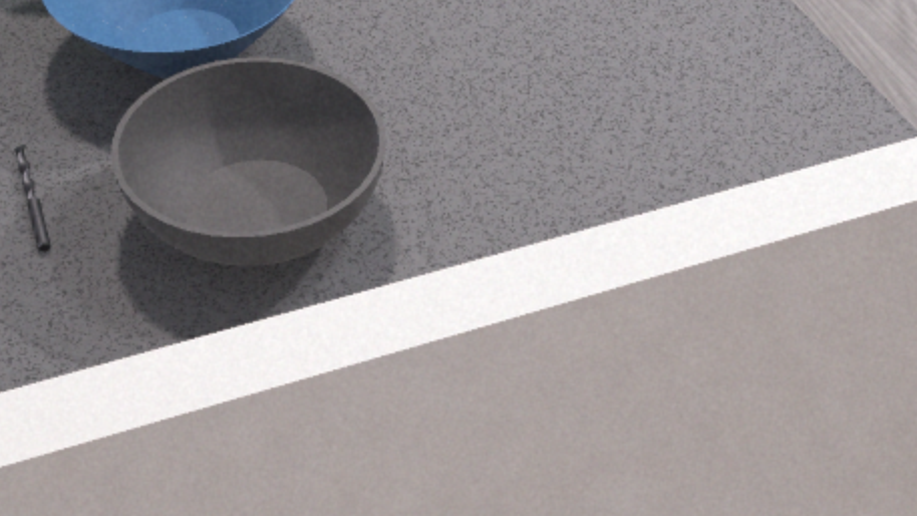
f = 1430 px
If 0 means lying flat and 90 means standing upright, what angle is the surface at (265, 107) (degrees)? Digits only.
58
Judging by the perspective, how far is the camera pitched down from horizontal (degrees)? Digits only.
45
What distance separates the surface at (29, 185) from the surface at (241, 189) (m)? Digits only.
0.098
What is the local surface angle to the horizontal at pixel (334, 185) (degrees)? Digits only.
36
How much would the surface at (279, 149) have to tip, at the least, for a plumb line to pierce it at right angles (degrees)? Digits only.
37
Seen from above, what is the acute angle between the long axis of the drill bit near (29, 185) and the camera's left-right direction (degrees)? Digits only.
70
